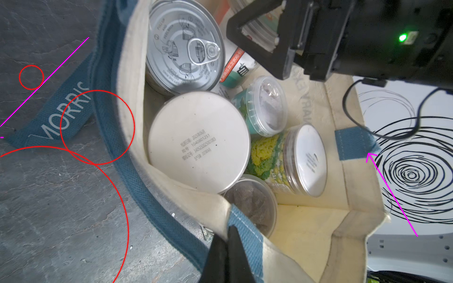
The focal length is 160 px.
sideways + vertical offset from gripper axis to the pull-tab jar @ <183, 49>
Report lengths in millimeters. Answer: left by 38 mm, up by 94 mm
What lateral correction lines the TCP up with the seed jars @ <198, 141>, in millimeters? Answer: left by 21 mm
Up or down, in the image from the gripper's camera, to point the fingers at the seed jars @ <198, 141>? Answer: up
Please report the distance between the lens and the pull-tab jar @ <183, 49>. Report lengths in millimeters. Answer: 144 mm
